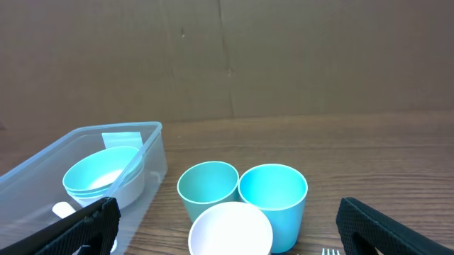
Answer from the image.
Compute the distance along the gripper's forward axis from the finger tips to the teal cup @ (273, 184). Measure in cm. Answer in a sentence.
Projected onto the approach axis, the distance from the fingertips to the teal cup @ (273, 184) comes to 16.6 cm.
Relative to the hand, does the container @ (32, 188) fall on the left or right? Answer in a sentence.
Horizontally, the container @ (32, 188) is offset from the gripper to the left.
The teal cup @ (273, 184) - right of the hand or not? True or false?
true
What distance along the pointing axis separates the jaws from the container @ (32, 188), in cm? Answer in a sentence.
The forward offset of the container @ (32, 188) from the gripper's fingertips along the tool axis is 20.2 cm.
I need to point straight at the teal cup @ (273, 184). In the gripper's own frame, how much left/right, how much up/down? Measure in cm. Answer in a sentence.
The in-plane displacement from the gripper axis to the teal cup @ (273, 184) amounts to 6.1 cm to the right and 11.9 cm down.
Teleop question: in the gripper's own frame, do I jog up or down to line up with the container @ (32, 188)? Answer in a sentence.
To aim directly at the container @ (32, 188), the end effector must shift, in its own frame, down.
